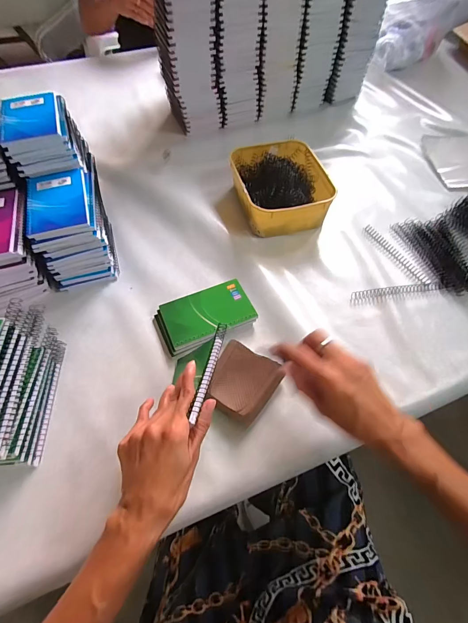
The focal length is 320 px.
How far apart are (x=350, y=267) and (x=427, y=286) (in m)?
0.125

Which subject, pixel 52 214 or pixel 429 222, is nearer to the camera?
pixel 52 214

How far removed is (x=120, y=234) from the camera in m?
0.594

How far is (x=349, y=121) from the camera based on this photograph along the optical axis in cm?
82.1

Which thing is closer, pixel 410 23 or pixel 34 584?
pixel 34 584

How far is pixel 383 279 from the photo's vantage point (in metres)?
0.531

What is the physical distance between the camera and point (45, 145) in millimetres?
478

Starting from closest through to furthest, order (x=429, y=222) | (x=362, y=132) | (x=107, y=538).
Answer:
(x=107, y=538), (x=429, y=222), (x=362, y=132)

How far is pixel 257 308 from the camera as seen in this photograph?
0.504 m

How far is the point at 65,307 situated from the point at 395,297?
531mm

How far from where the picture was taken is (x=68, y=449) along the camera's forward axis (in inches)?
15.25

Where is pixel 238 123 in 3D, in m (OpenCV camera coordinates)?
(0.011, -0.474, 0.805)

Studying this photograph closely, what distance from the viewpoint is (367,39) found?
2.492 ft

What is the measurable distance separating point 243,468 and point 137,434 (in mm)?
144

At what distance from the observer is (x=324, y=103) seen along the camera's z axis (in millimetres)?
853

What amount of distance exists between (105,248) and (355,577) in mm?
580

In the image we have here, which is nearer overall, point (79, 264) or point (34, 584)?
point (34, 584)

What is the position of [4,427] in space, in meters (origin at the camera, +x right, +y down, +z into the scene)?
(-0.242, 0.123, 0.335)

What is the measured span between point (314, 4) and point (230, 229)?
533 millimetres

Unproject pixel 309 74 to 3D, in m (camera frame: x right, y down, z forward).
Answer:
(0.185, -0.581, 0.779)

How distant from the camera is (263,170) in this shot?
58.7 centimetres

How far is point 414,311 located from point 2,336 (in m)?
0.560

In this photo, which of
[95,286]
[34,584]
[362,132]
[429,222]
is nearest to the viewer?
[34,584]
